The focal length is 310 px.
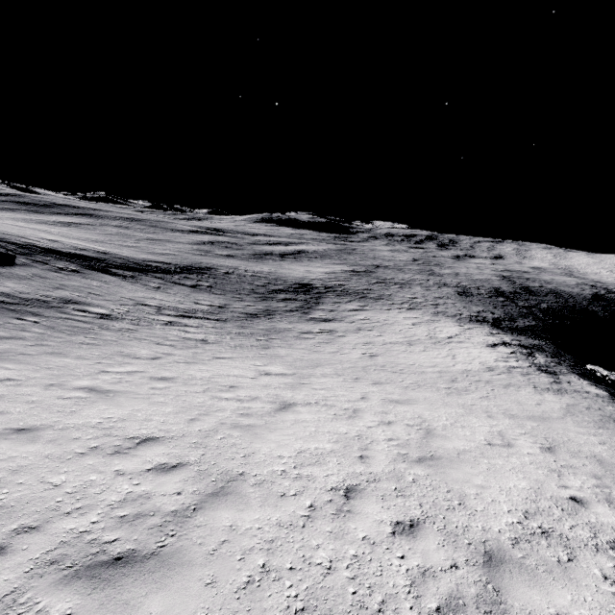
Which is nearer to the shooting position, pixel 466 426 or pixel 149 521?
pixel 149 521

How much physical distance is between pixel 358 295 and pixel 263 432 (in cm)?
3146

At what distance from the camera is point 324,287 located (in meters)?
39.7

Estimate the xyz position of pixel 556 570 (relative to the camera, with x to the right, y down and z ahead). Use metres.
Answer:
(3.44, 3.63, 4.25)

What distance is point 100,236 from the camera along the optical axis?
50.2m

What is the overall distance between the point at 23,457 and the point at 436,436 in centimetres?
885

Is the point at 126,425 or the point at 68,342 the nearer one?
the point at 126,425

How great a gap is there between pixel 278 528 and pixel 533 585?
3396 mm

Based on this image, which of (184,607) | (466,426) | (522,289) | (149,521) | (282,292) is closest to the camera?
(184,607)

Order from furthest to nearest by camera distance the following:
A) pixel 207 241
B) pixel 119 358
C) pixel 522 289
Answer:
pixel 207 241 → pixel 522 289 → pixel 119 358

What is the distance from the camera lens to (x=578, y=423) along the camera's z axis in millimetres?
10211

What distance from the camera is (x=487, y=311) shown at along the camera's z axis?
37438mm

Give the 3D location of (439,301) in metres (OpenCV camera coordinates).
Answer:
(16.85, -0.80, 39.22)

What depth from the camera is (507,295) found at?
4834 cm

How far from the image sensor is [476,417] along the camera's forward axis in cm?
995

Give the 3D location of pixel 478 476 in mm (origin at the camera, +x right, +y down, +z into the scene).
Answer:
(3627, 3586, 6539)

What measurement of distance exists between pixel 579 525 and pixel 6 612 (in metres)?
7.90

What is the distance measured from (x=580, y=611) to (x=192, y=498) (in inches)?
206

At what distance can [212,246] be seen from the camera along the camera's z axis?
63.4m

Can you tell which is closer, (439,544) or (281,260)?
(439,544)

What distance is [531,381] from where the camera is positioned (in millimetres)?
14836

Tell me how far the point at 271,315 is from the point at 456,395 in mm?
16753

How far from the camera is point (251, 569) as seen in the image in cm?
372
